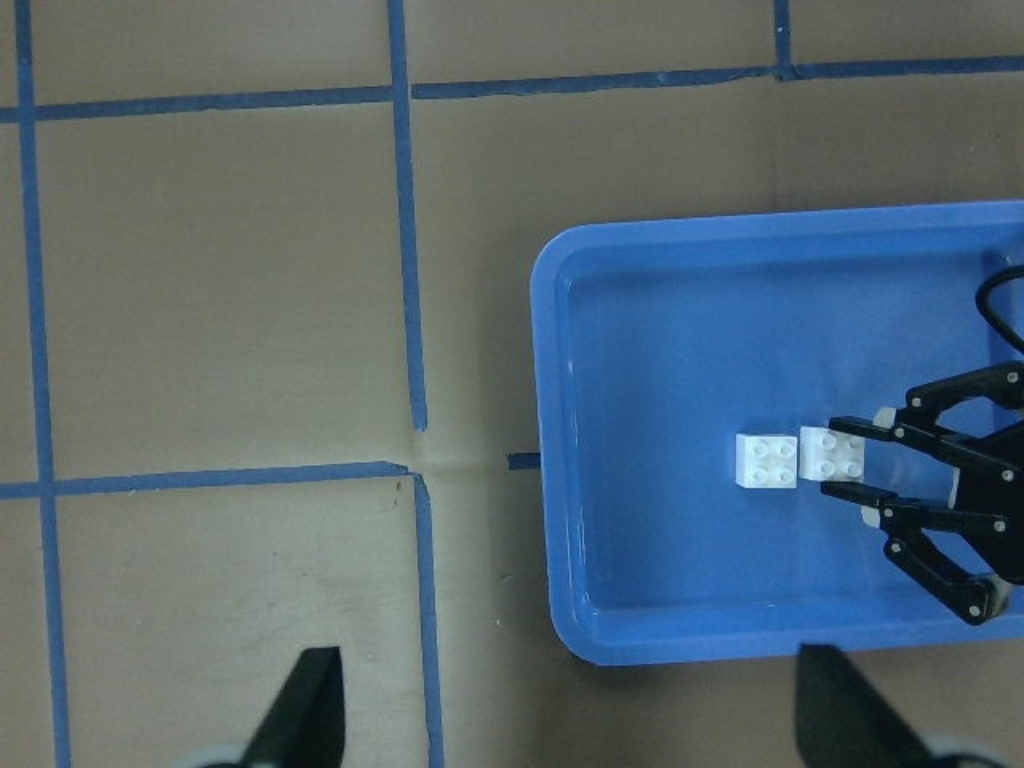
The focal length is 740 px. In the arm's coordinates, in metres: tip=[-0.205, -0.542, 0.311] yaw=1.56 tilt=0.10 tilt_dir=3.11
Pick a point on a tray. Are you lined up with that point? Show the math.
Tray: at (688, 335)
Going straight down, the gripper lands at: (535, 474)
Gap right in the image ≈ 0.098 m
Gap up in the image ≈ 0.089 m
Image right, in the arm's axes = (cos(yaw), sin(yaw)) = (cos(1.56), sin(1.56)) = (0.011, 1.000)
Image up, in the arm's axes = (-sin(yaw), cos(yaw)) = (-1.000, 0.011)
Move = gap right × image right + gap up × image up = 0.098 × (0.011, 1.000) + 0.089 × (-1.000, 0.011) = (-0.088, 0.099) m
Goal = tip + move = (-0.205, -0.542) + (-0.088, 0.099) = (-0.293, -0.443) m
Distance to move = √((-0.088)² + 0.099²) = 0.132 m
Lined up (within 0.02 m)? 0.132 ≥ 0.02, so no
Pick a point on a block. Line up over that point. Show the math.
Block: at (765, 456)
Going straight down, the gripper lands at: (535, 474)
Gap right in the image ≈ 0.141 m
Gap up in the image ≈ 0.013 m
Image right, in the arm's axes = (cos(yaw), sin(yaw)) = (cos(1.56), sin(1.56)) = (0.011, 1.000)
Image up, in the arm's axes = (-sin(yaw), cos(yaw)) = (-1.000, 0.011)
Move = gap right × image right + gap up × image up = 0.141 × (0.011, 1.000) + 0.013 × (-1.000, 0.011) = (-0.011, 0.141) m
Goal = tip + move = (-0.205, -0.542) + (-0.011, 0.141) = (-0.216, -0.401) m
Distance to move = √((-0.011)² + 0.141²) = 0.141 m
Lined up already (within 0.02 m)? 0.141 ≥ 0.02, so no
